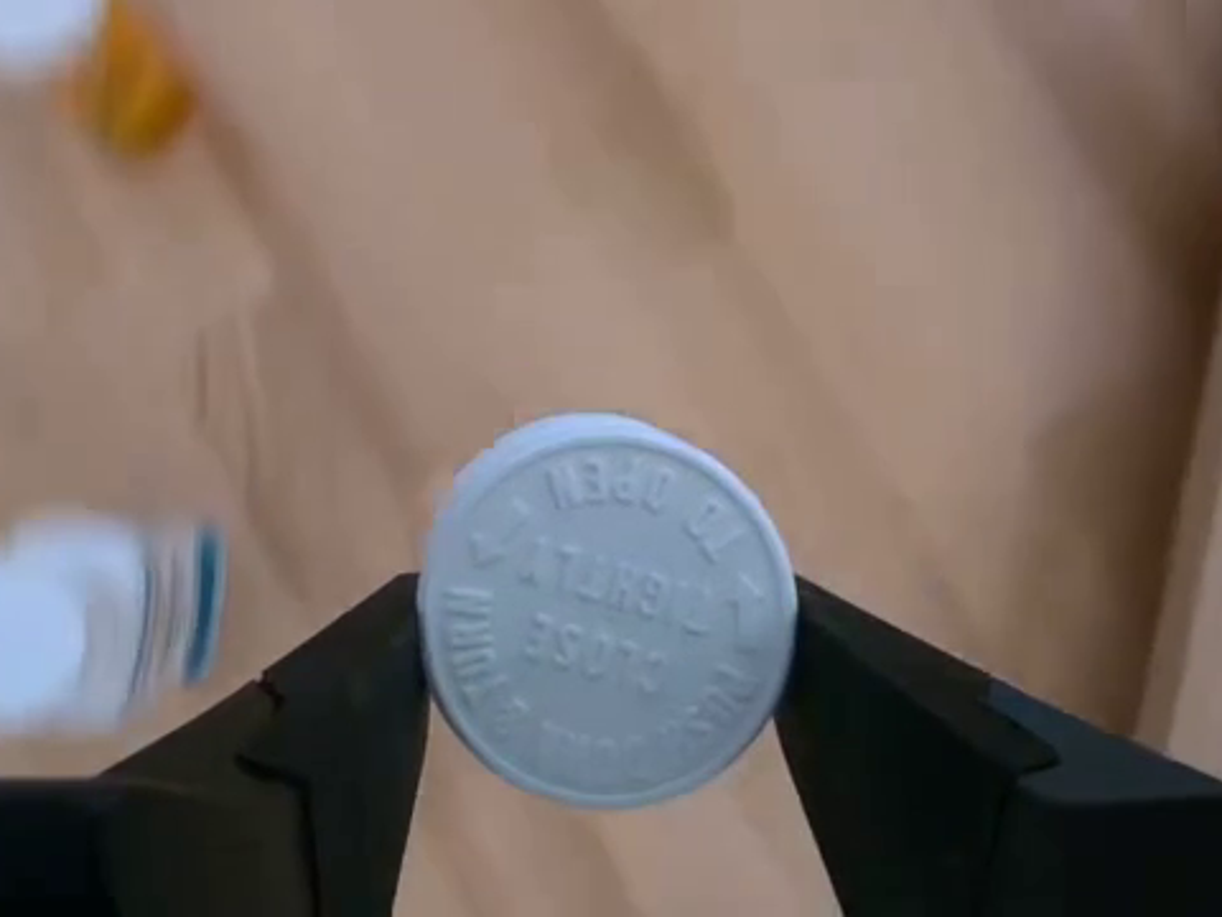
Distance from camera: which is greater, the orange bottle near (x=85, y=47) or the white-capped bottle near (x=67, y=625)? The orange bottle.
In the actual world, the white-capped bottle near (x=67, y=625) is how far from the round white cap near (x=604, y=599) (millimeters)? 149 millimeters.
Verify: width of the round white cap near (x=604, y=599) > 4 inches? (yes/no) No.
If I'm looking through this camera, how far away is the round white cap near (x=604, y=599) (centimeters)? 9.0 centimeters.
